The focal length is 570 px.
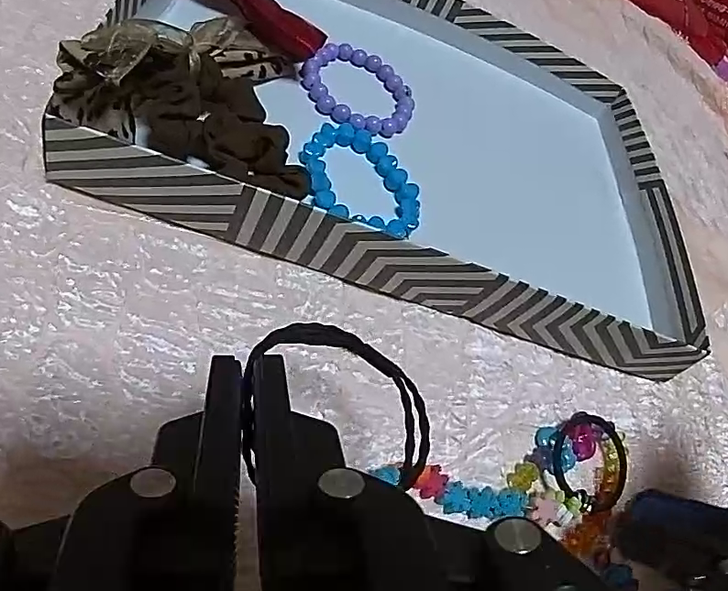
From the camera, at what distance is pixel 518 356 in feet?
0.828

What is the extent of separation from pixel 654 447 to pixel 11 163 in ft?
1.096

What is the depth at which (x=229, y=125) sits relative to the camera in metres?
0.215

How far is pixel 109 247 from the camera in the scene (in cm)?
19.5

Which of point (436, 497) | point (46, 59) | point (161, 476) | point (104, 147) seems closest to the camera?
point (161, 476)

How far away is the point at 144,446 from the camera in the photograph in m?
0.167

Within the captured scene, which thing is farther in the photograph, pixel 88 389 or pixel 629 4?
pixel 629 4

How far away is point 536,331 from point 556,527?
0.285 feet

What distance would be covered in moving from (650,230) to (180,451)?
32.9 cm

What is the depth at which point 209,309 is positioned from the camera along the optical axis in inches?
7.89

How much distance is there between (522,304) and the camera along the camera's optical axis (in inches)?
9.09

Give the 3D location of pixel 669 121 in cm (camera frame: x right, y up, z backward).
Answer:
(32.5, 16.4, -50.3)

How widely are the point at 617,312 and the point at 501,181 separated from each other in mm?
100

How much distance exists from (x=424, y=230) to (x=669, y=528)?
17.5 centimetres

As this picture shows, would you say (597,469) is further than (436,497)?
Yes

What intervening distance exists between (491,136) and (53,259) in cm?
25.5

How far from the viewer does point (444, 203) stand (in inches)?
11.03

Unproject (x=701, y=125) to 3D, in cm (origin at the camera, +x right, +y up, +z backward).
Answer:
(40.3, 17.6, -55.1)

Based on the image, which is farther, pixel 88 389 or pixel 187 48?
pixel 187 48

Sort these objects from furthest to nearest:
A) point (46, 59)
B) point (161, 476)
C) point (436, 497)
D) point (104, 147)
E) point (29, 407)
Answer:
point (46, 59) → point (436, 497) → point (104, 147) → point (29, 407) → point (161, 476)

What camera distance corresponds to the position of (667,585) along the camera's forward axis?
0.224 meters

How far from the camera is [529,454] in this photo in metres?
0.229

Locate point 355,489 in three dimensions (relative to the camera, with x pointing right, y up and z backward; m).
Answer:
(0.000, -0.029, -0.082)
